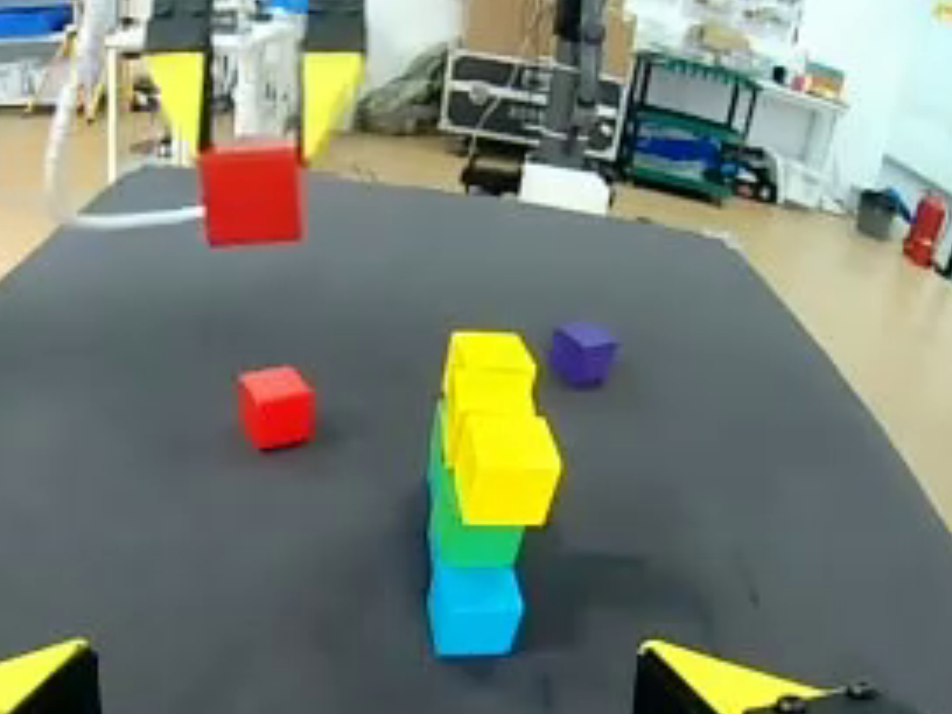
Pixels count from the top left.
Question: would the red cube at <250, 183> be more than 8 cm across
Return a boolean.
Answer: False

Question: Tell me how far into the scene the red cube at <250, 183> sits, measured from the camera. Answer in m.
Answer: 0.222 m

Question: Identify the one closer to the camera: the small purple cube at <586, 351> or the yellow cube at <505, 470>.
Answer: The yellow cube

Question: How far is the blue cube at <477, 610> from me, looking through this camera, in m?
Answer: 0.272 m

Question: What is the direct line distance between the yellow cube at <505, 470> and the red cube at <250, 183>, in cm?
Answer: 12.8 cm

